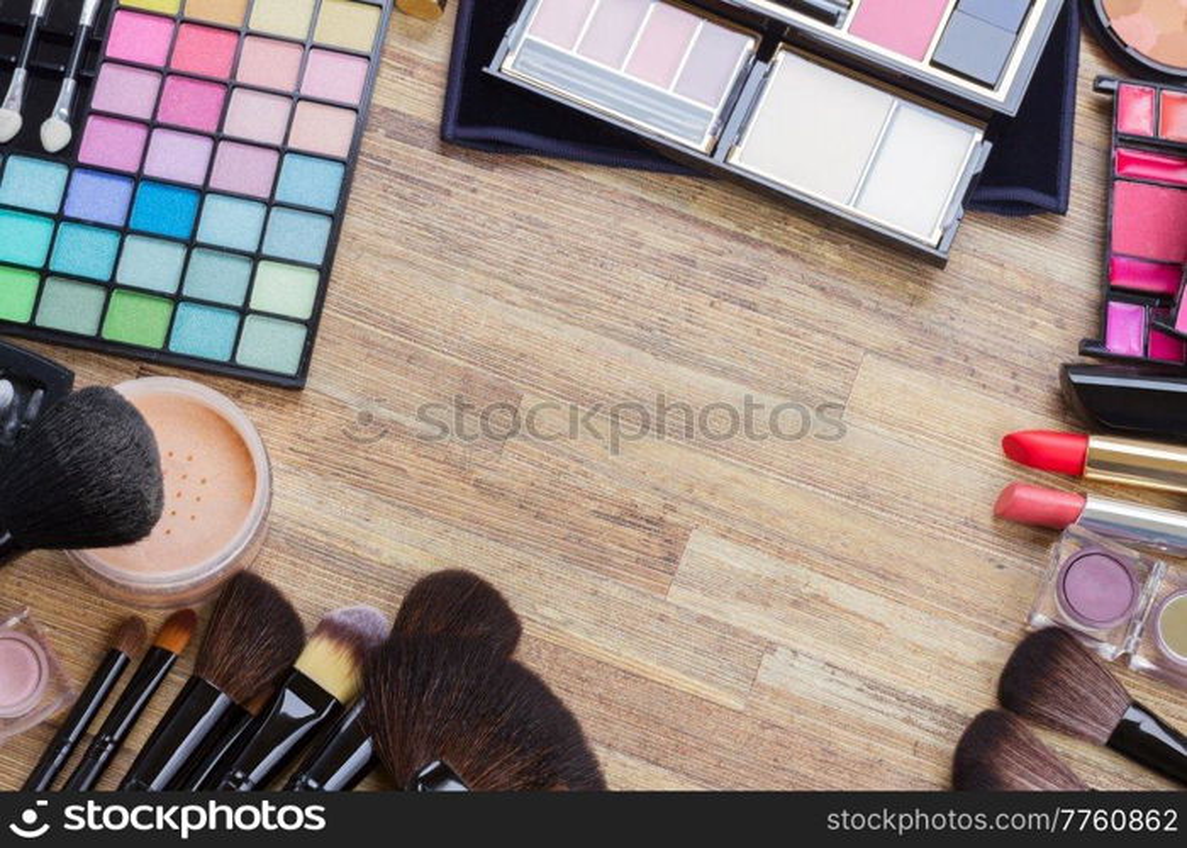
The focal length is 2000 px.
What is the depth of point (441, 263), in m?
0.672
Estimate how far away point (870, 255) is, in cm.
67.6
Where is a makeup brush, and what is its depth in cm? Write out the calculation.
Position in the image: (412, 618)
Endpoints: (304, 791), (487, 584)
Size in pixels = sqrt((487 - 304)^2 + (791 - 584)^2) = 276 px
Real size ≈ 8.8 cm
Distance from the camera = focal length * real size / size in pixels = 2000 * 8.8 / 276 = 63.8 cm
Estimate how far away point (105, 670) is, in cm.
63.7
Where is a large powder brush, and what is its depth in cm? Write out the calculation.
Position in the image: (473, 719)
Endpoints: (367, 677), (604, 779)
Size in pixels = sqrt((604 - 367)^2 + (779 - 677)^2) = 258 px
Real size ≈ 7.9 cm
Distance from the camera = focal length * real size / size in pixels = 2000 * 7.9 / 258 = 61.2 cm
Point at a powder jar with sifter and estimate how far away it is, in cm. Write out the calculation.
Position in the image: (192, 499)
Endpoints: (161, 606), (219, 394)
Size in pixels = sqrt((219 - 161)^2 + (606 - 394)^2) = 220 px
Real size ≈ 7.0 cm
Distance from the camera = focal length * real size / size in pixels = 2000 * 7.0 / 220 = 63.6 cm
